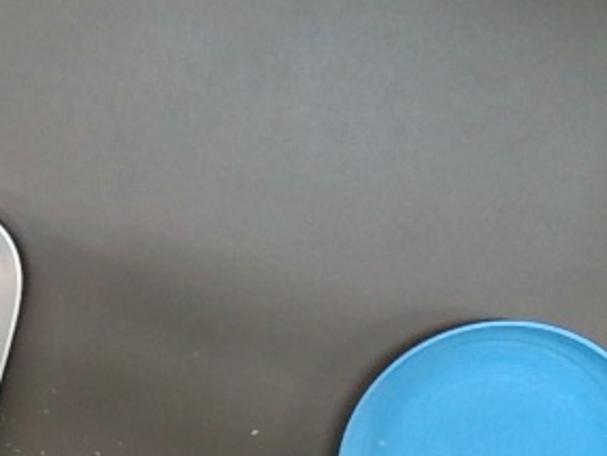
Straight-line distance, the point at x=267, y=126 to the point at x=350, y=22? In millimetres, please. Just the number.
76
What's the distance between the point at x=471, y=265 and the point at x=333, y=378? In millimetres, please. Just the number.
110
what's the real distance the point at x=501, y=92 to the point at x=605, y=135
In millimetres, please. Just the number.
68
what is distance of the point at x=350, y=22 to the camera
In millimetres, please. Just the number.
508
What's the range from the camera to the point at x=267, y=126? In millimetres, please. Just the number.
508
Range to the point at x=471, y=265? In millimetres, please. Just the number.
524
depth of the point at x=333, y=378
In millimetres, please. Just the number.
522
